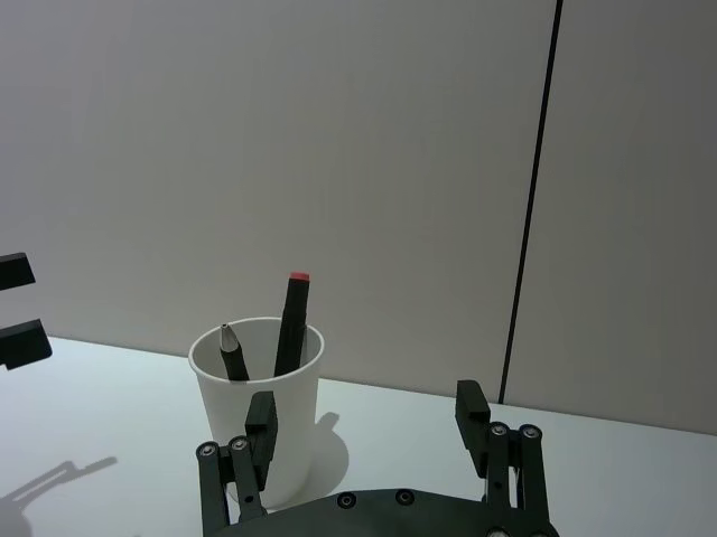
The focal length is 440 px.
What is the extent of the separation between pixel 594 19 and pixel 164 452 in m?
0.45

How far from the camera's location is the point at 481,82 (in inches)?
12.62

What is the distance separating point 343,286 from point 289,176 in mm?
111

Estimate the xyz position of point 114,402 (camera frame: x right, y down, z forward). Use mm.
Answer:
(-225, 125, 408)

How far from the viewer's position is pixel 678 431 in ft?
1.23

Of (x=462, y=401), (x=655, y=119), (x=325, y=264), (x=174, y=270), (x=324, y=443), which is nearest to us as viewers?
(x=462, y=401)

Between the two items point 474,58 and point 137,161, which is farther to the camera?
point 137,161

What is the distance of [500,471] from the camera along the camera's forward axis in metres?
0.13

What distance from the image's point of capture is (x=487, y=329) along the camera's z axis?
390 millimetres

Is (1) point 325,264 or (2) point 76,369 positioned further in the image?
(2) point 76,369

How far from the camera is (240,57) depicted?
0.36 meters

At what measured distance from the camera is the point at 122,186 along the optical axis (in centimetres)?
42.9

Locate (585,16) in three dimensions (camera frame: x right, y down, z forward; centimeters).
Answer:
(15.3, -16.9, 29.1)

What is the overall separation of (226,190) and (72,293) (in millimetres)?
243

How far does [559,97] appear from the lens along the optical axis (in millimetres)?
312

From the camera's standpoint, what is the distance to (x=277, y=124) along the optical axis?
0.37m

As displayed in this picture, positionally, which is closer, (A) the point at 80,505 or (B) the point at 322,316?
(A) the point at 80,505

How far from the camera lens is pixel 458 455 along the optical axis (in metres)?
0.35

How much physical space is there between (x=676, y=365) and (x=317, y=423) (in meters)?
0.30

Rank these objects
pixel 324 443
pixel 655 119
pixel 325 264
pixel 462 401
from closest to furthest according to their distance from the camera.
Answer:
pixel 462 401 < pixel 655 119 < pixel 324 443 < pixel 325 264

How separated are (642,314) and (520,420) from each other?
0.14 m

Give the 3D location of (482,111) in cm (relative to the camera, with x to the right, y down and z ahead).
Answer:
(9.4, -11.8, 32.7)

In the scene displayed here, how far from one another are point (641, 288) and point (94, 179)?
1.649ft
